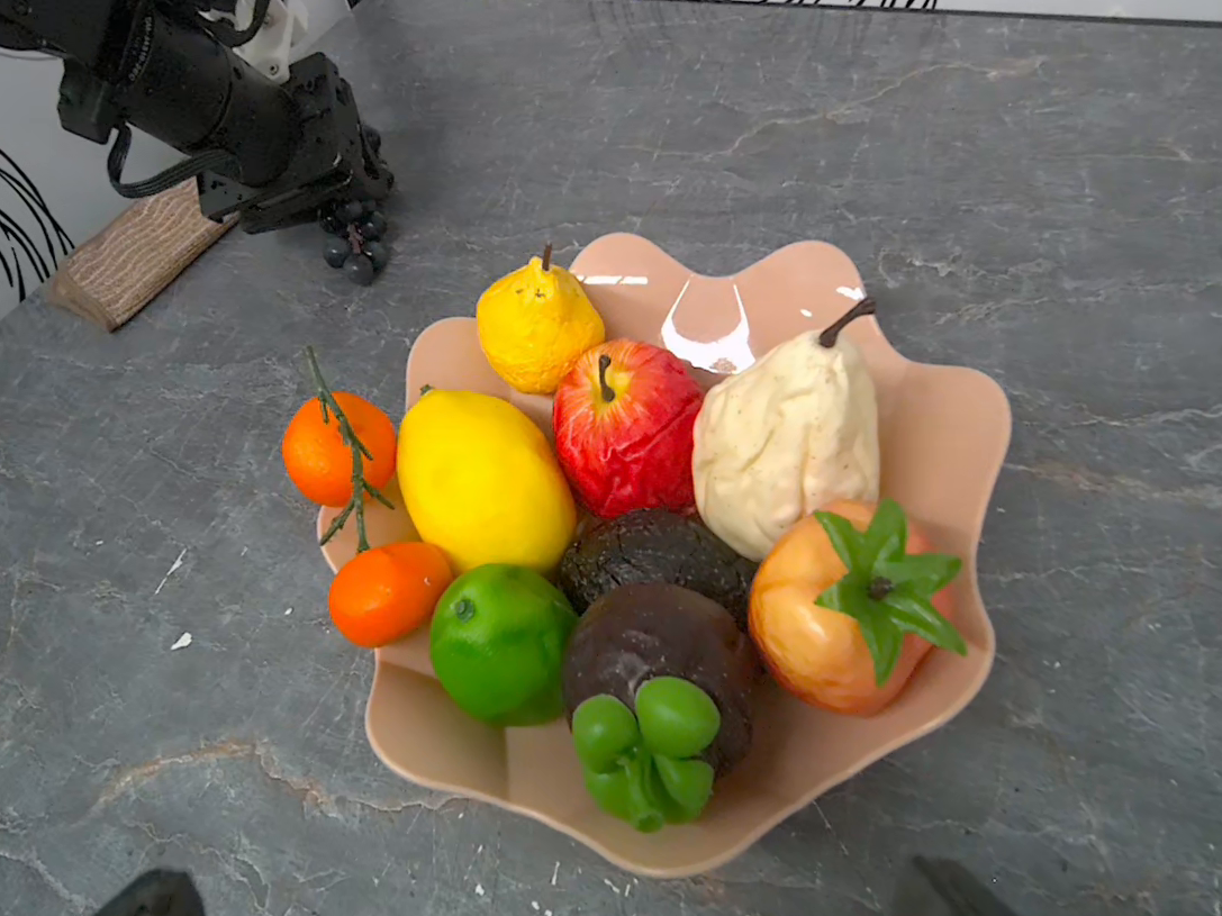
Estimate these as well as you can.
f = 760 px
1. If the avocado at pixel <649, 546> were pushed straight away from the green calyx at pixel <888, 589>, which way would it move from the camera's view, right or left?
left
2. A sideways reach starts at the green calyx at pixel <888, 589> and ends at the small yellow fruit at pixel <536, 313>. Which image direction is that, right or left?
left
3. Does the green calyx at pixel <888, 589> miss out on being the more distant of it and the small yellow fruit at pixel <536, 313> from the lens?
yes
